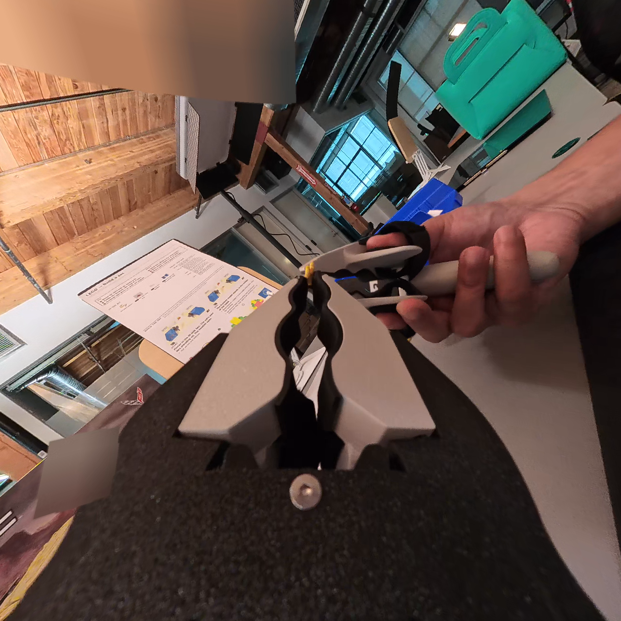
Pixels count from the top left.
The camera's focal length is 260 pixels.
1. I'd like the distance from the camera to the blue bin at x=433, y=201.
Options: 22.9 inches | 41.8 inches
22.9 inches
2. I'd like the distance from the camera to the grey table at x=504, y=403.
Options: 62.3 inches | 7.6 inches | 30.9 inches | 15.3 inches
7.6 inches
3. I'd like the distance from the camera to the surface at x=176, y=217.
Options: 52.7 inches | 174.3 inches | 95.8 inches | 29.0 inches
174.3 inches
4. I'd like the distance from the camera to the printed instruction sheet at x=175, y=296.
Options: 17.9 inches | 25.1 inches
25.1 inches
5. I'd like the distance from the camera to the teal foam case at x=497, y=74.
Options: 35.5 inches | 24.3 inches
35.5 inches
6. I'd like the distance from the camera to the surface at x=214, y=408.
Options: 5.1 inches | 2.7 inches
2.7 inches
